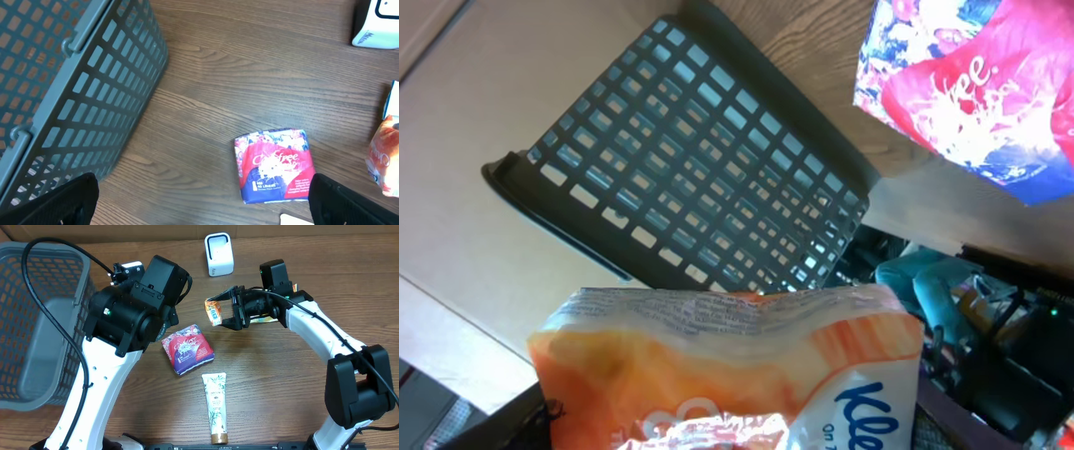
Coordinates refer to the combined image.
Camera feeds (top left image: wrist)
What is the distance between the camera and the white scanner at (377, 25)?
approx. 36.2 cm

What is the distance between the camera and pixel (11, 152)?
approx. 19.6 cm

What is the distance between the camera and pixel (41, 174)?
approx. 24.8 cm

